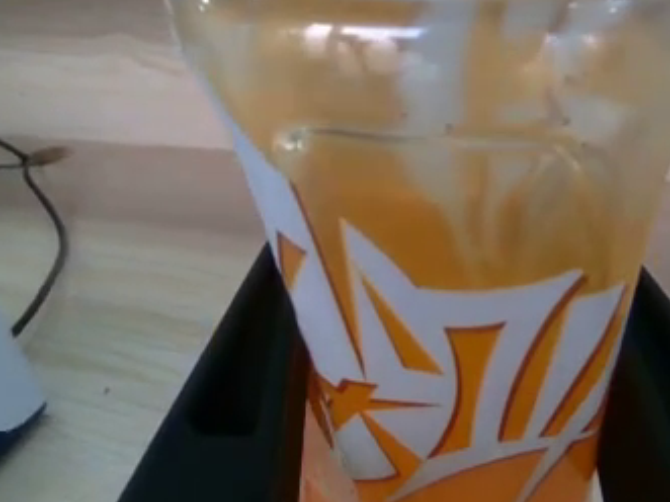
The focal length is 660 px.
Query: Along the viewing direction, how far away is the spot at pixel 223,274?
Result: about 38.3 centimetres
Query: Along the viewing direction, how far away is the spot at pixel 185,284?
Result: about 38.2 centimetres
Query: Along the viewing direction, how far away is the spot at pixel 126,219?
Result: about 46.9 centimetres
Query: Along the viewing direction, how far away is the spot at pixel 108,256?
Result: about 43.0 centimetres
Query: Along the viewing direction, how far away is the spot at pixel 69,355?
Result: about 35.0 centimetres
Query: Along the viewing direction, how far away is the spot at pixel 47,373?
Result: about 34.0 centimetres
